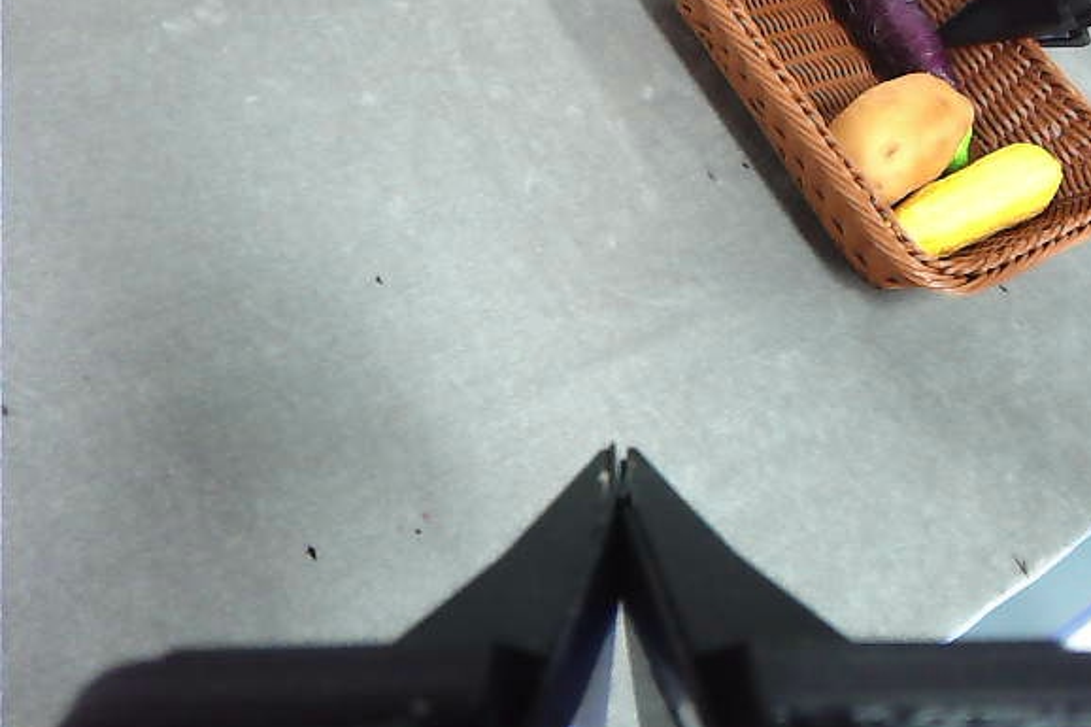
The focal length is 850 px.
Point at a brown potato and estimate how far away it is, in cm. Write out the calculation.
Location: (908, 123)
Opposite edges: (875, 85), (941, 171)
Span in the image = sqrt((941 - 875)**2 + (171 - 85)**2) = 108 px
Real span ~ 5.6 cm
Depth = focal length * real span / span in the image = 850 * 5.6 / 108 = 44.1 cm
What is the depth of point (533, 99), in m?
0.46
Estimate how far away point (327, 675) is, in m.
0.06
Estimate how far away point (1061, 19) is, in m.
0.46
